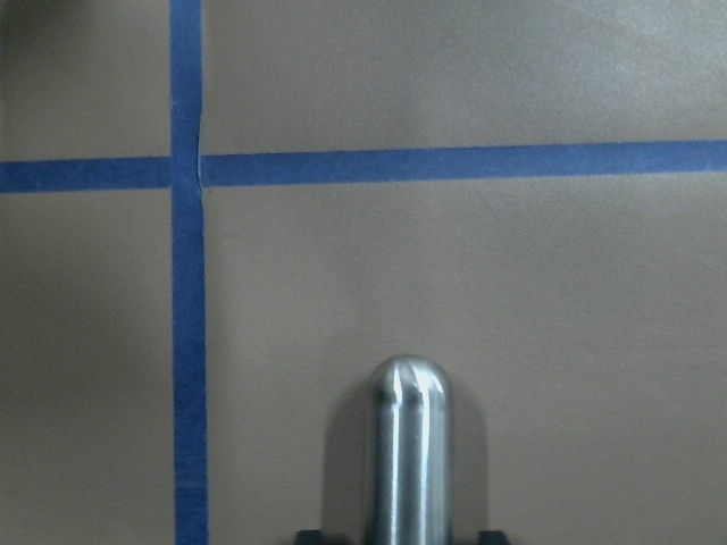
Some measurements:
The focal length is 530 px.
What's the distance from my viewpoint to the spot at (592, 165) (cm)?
15.9
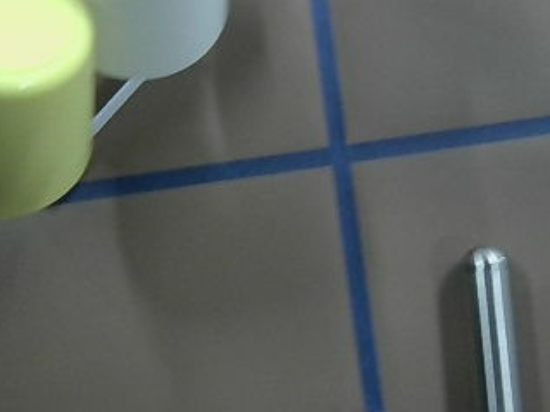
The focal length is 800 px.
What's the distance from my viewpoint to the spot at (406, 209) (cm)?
40.5
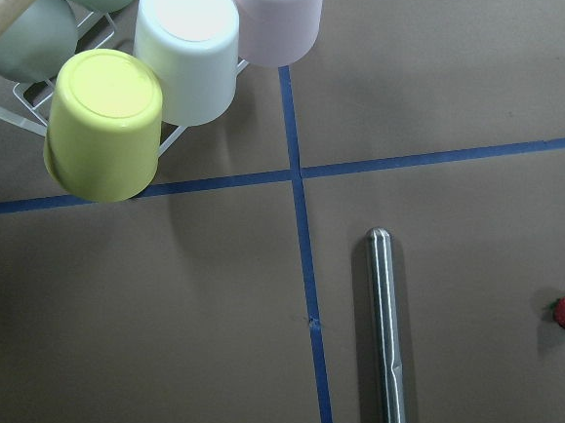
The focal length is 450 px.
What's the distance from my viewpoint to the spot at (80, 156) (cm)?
27.4
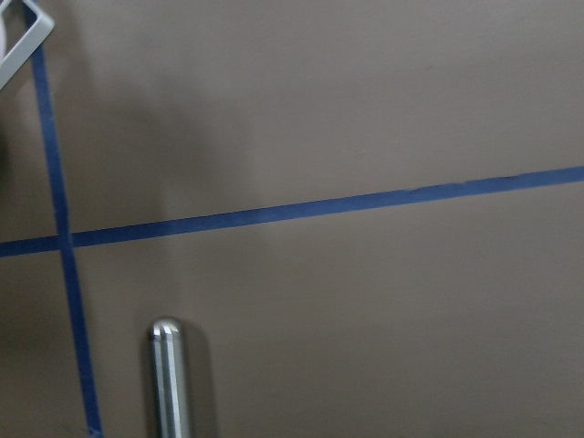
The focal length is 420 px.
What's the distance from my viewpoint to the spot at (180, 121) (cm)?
28.1
